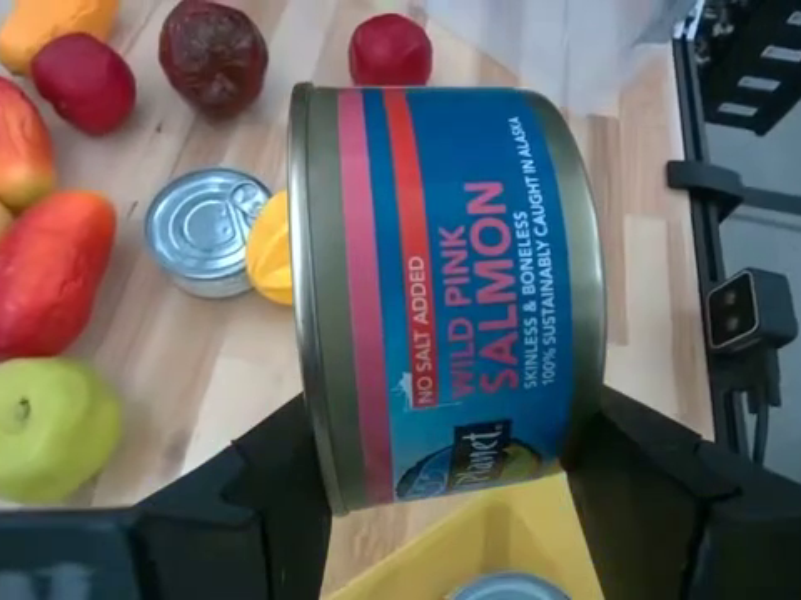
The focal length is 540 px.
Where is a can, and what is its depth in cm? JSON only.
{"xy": [449, 259], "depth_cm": 7.5}
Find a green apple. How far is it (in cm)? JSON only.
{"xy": [37, 419], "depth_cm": 25.5}
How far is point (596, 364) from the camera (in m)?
0.081
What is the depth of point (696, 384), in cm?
36.4
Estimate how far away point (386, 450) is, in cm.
8.2
